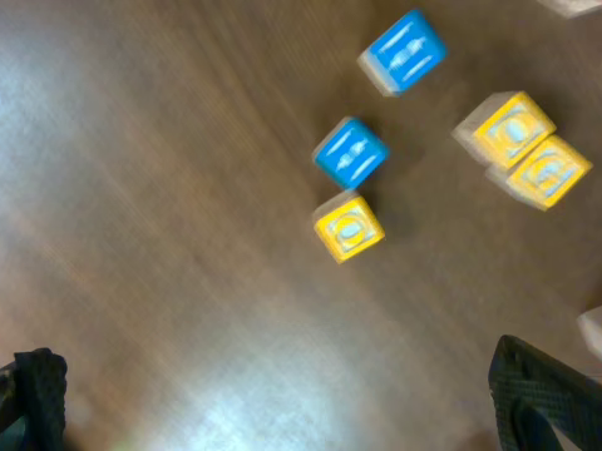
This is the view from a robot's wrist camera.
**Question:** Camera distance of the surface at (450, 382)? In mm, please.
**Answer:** ~316 mm.

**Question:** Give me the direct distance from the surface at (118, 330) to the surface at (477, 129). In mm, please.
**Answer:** ~283 mm.

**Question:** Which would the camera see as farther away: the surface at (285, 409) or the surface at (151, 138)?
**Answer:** The surface at (285, 409).

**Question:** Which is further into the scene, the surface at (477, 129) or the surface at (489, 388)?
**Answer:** The surface at (477, 129).

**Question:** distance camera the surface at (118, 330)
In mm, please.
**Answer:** ~304 mm.

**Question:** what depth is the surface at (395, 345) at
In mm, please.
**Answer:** ~307 mm.

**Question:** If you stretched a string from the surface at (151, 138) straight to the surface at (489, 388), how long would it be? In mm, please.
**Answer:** ~243 mm.

